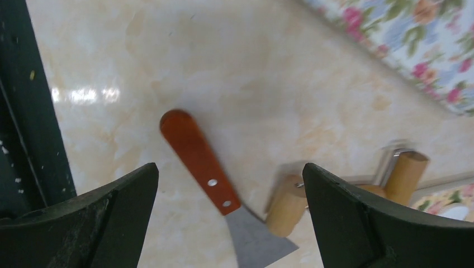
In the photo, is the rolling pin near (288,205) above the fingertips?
no
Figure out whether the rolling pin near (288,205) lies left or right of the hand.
right
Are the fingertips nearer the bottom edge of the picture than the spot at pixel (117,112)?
yes
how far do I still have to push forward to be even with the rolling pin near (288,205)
0.5 inches
